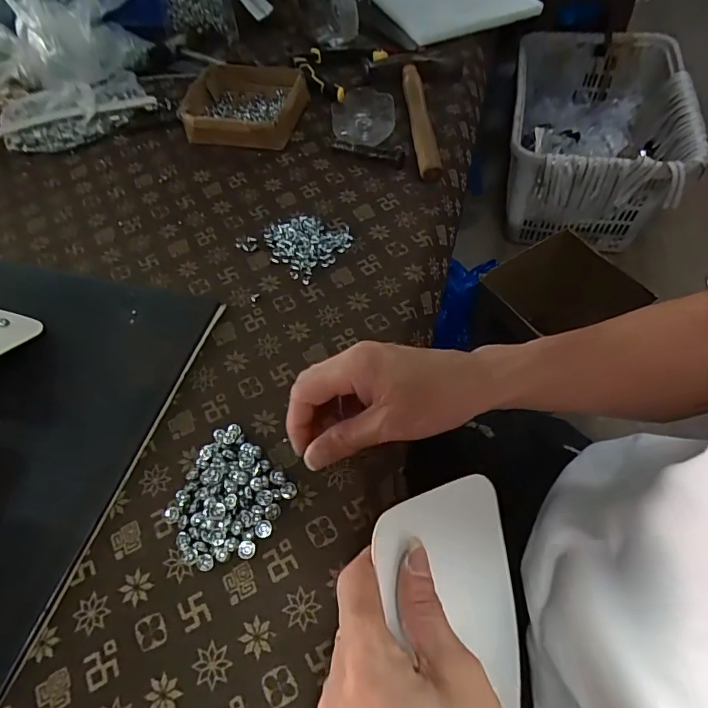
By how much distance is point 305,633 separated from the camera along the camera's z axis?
0.301 m

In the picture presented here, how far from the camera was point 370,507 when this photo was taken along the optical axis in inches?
13.63

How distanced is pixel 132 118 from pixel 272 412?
18.67 inches

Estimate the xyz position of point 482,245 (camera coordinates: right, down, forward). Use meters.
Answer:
(0.432, -0.367, 1.564)

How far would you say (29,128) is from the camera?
57.8cm

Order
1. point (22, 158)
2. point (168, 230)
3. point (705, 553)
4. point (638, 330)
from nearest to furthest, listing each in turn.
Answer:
point (705, 553) → point (638, 330) → point (168, 230) → point (22, 158)

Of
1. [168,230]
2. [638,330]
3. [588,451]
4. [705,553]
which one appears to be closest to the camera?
[705,553]

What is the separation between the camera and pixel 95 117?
0.589 m

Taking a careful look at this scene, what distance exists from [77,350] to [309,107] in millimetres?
413

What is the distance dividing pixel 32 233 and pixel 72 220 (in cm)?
4.5

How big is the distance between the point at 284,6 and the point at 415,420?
0.709m

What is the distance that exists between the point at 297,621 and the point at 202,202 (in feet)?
1.436

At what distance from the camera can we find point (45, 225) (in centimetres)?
52.5

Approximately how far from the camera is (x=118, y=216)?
523mm

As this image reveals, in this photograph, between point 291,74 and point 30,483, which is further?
point 291,74

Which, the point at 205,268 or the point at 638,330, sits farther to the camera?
the point at 205,268

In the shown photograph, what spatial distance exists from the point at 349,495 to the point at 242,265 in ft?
0.852

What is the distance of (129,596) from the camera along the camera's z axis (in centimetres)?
32.0

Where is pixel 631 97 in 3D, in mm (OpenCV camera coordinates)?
(895, -825, 1491)

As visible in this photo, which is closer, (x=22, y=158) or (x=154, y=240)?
(x=154, y=240)

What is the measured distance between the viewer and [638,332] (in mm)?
328

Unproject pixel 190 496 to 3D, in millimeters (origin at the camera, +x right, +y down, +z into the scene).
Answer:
(-123, 107, 350)

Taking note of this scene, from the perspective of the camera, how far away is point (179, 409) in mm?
395
